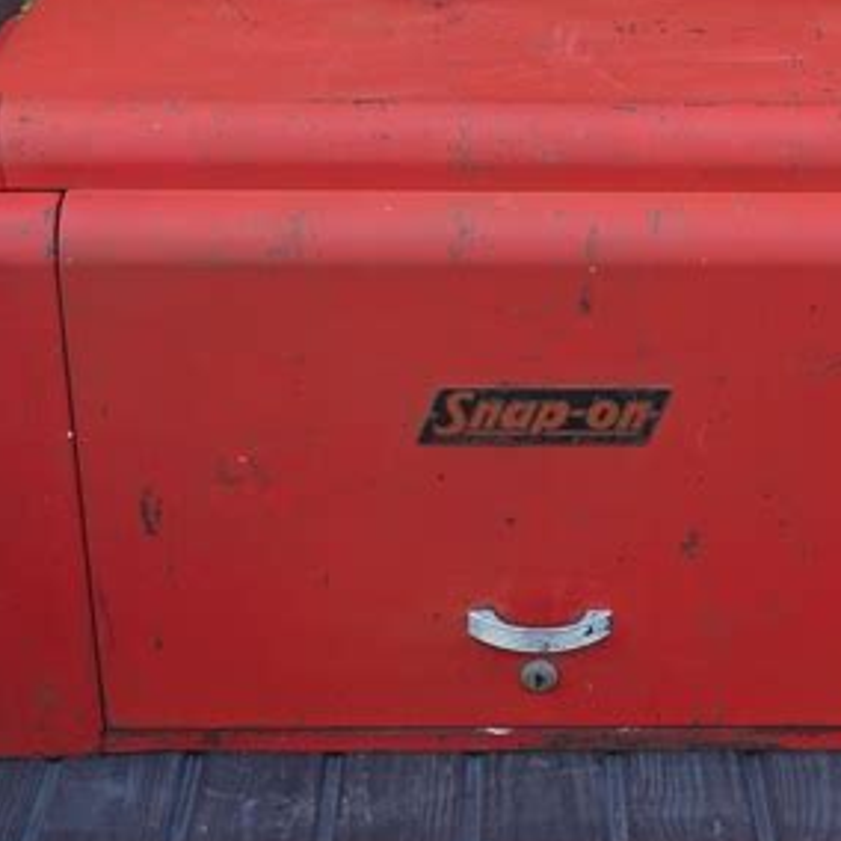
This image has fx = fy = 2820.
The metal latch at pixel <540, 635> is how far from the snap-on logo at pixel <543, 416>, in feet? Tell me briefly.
Roughly 0.4 ft in a straight line.
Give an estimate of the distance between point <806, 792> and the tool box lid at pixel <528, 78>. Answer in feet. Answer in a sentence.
It's about 1.3 ft.
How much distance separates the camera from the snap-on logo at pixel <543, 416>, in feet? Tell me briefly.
4.5 ft, roughly.
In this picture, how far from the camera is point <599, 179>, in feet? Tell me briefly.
Maybe 4.5 ft.
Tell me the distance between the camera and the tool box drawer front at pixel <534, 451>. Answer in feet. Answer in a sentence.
The tool box drawer front at pixel <534, 451> sits about 4.6 ft away.
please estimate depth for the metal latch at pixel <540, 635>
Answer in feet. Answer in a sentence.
I'd say 4.7 ft.
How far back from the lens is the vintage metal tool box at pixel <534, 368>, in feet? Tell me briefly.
Approximately 4.5 ft.
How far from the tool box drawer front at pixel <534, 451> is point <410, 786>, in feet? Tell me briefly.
Around 0.6 ft.
